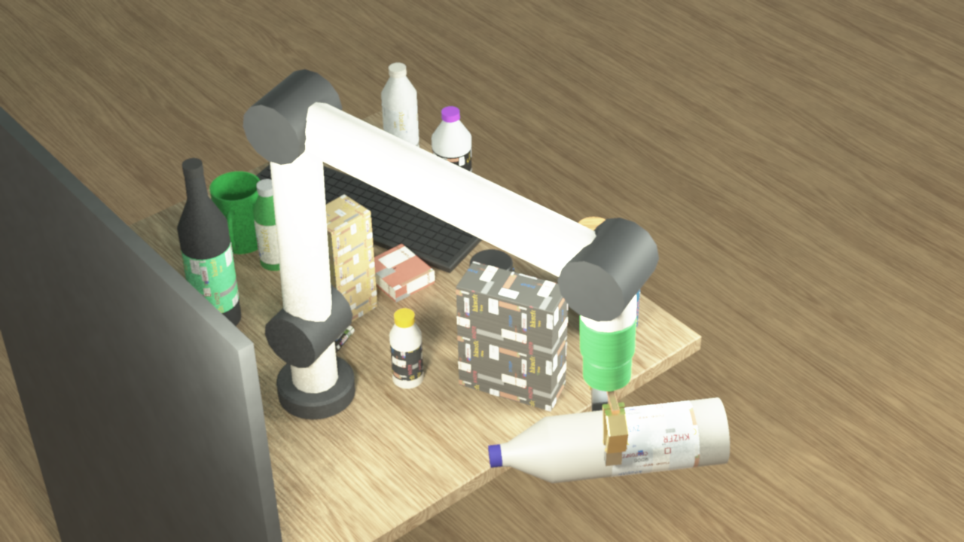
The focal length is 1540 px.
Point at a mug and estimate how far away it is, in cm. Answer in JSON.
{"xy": [237, 208], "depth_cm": 250.2}
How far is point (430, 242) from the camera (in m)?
2.553
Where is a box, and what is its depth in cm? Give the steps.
Position in the image: (401, 273)
Edge pixels: (376, 284), (422, 261)
Span in pixels = sqrt((422 - 376)**2 + (284 - 261)**2) = 51 px
Real span ~ 8.6 cm
Distance from the camera = focal length * real span / span in pixels = 1540 * 8.6 / 51 = 259.7 cm
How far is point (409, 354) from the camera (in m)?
2.267
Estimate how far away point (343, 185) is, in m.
2.679
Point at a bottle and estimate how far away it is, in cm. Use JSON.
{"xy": [406, 350], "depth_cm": 226.1}
